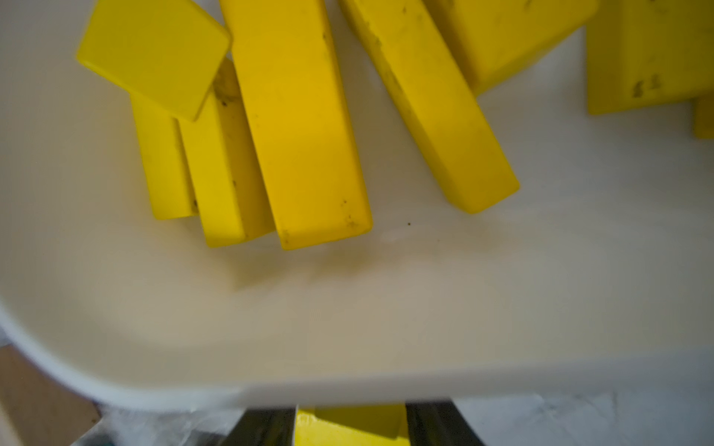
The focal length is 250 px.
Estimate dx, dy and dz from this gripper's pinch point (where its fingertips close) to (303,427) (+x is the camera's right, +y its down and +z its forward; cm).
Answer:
(-1.9, 2.3, 0.1)

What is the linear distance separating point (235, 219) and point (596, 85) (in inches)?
4.84

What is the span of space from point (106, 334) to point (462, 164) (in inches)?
4.01

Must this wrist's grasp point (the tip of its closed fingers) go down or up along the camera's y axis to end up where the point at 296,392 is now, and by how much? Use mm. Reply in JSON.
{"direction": "up", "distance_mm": 23}

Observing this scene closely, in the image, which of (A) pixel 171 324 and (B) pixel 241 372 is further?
(A) pixel 171 324

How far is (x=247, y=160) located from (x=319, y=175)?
3.0 centimetres

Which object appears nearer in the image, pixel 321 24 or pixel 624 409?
pixel 321 24

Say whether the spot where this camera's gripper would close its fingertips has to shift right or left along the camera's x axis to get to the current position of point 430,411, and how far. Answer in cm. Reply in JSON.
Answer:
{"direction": "right", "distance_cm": 2.1}

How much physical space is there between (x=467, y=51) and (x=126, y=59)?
89mm

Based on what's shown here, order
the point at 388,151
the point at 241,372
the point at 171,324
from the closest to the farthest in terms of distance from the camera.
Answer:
the point at 241,372, the point at 171,324, the point at 388,151

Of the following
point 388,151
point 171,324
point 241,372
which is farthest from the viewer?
point 388,151

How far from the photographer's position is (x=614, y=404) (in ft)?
0.329

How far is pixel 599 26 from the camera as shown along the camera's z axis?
7.7 centimetres

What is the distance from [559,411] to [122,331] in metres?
0.160

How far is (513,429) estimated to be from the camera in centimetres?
10.9

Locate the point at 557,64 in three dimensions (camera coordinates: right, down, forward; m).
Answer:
(0.071, -0.051, 0.086)

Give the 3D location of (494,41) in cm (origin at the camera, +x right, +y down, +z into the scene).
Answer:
(3.7, -4.3, 6.4)

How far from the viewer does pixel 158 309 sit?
74 millimetres

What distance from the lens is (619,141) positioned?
8.5 cm

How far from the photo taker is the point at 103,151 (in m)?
0.085

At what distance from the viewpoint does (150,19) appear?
6.4 cm

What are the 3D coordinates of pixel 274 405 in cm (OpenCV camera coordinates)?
(-1.4, 3.2, 4.6)

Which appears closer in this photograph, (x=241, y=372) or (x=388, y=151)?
(x=241, y=372)

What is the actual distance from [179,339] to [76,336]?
23 mm

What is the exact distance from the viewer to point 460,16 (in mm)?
64

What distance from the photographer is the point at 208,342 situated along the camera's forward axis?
0.210 ft

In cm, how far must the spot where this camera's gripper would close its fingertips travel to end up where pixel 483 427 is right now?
6.9
